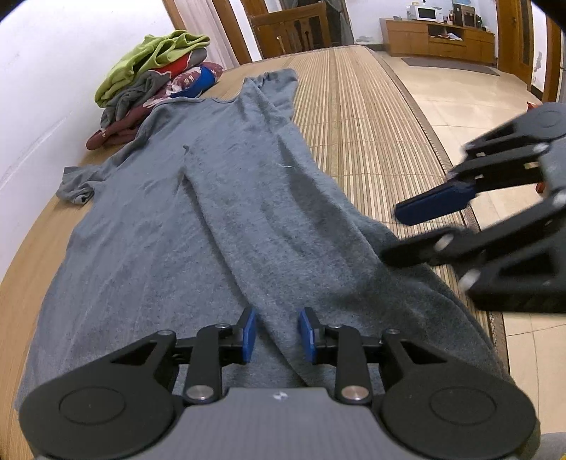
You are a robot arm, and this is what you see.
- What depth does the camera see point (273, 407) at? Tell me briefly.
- 2 inches from the camera.
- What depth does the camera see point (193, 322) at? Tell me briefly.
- 7 inches from the camera.
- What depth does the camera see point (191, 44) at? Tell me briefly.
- 20 inches from the camera.
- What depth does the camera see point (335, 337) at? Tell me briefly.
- 4 inches from the camera.
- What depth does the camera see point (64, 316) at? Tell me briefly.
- 9 inches from the camera.
